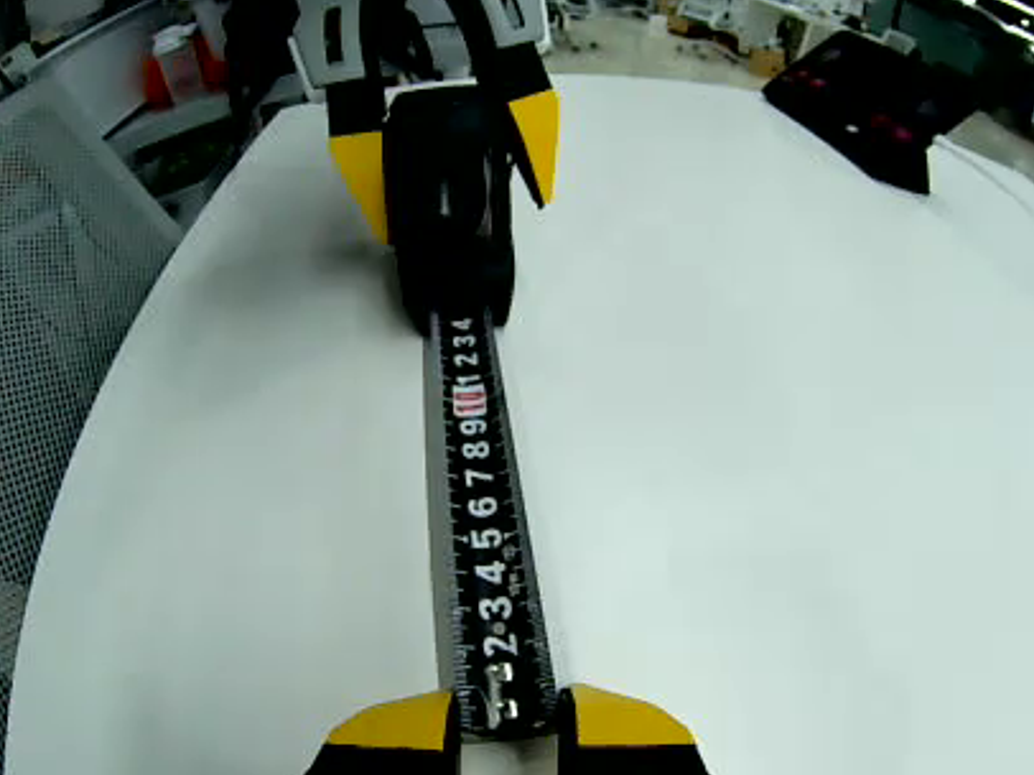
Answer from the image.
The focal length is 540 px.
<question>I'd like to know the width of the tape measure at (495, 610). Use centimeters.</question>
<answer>2.2 cm.</answer>
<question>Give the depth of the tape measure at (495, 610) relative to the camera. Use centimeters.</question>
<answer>12.8 cm.</answer>
